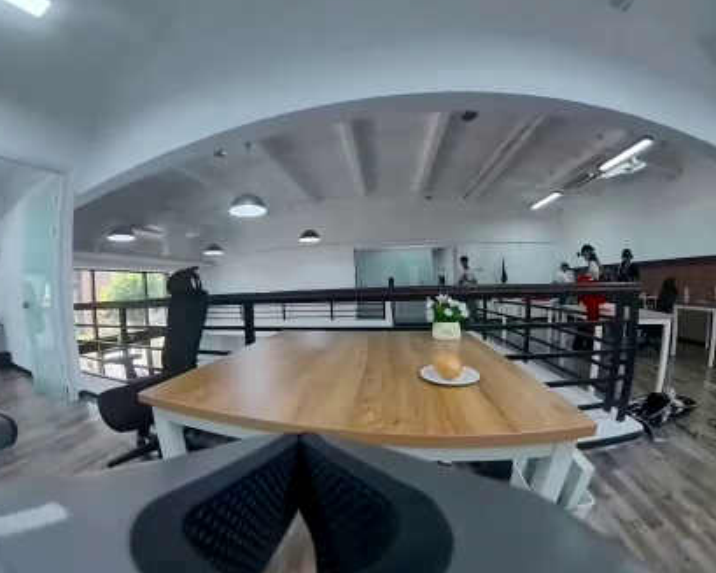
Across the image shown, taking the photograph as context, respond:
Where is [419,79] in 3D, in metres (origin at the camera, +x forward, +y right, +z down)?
(1.474, 0.437, -1.301)

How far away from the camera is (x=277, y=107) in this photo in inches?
61.68

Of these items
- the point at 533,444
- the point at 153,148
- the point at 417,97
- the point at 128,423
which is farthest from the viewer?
the point at 153,148

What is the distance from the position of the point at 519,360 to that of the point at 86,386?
3.883 meters

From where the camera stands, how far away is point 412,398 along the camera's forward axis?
0.573 meters

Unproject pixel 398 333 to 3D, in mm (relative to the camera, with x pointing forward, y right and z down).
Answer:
(1364, 212, 242)

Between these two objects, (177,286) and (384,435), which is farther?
(177,286)

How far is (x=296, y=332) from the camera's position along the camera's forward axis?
143.7cm

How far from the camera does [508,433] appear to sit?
412 millimetres

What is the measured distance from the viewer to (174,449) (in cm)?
51.6

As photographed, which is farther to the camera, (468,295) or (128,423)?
(468,295)

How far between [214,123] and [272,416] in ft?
6.830

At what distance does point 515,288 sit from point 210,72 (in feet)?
8.810

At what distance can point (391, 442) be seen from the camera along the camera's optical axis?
43.6 centimetres

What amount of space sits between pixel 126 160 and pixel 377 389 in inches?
110.08

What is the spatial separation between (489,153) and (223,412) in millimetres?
5667

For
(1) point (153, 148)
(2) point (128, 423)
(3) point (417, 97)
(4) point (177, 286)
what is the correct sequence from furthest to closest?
(1) point (153, 148)
(3) point (417, 97)
(4) point (177, 286)
(2) point (128, 423)

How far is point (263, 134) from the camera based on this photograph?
1.740 metres

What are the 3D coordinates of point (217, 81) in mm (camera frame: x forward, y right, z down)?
(1609, -1014, -1659)

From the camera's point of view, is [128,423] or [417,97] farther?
[417,97]

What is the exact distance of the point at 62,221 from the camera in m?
1.616

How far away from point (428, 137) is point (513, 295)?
3977mm

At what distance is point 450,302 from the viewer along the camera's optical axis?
46.35 inches
